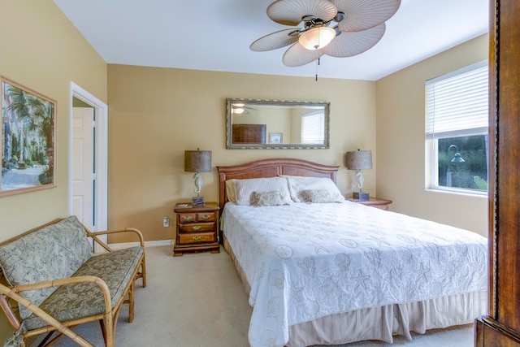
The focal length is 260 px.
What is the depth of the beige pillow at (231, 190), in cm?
386.2
